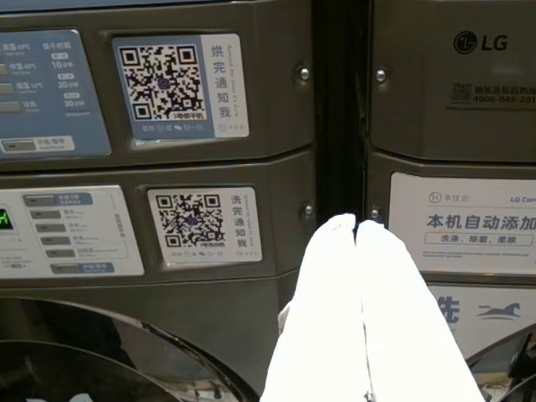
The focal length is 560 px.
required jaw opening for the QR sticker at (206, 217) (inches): 3.9
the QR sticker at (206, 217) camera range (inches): 21.6
